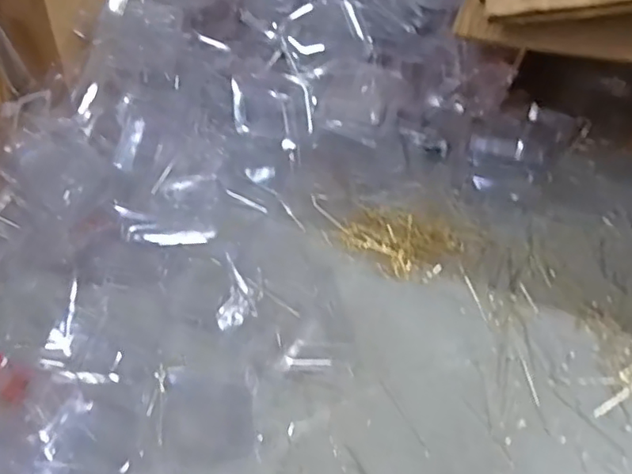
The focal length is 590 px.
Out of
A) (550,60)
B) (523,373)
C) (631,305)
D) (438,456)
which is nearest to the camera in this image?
(438,456)

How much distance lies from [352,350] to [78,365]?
0.713ft

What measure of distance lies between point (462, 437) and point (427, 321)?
92 millimetres

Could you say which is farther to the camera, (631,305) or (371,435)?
(631,305)

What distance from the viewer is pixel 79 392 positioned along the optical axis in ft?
1.445

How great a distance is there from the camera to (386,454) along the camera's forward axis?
449 mm

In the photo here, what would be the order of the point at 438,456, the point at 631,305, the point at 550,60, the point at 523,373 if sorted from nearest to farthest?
the point at 438,456 → the point at 523,373 → the point at 631,305 → the point at 550,60

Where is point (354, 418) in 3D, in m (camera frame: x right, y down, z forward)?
(0.022, 0.128, 0.464)

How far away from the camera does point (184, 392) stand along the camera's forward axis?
1.519ft

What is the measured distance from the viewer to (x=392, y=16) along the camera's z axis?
0.687 meters

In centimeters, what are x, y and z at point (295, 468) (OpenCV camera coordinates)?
(-1.9, 15.7, 43.7)

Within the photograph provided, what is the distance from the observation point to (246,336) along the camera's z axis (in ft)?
1.642

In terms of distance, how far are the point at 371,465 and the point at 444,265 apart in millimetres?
194

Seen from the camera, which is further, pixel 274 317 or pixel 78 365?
pixel 274 317

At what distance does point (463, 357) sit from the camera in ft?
1.648

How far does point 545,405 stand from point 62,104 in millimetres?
501

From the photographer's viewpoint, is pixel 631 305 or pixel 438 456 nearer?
pixel 438 456

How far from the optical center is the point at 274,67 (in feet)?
2.205

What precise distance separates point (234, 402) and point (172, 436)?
5.3 centimetres

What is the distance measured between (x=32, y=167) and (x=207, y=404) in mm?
287

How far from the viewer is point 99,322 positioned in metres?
0.490

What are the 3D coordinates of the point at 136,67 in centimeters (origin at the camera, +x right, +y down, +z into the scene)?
(-18.8, -17.7, 57.7)

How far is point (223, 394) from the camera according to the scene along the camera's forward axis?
466 millimetres
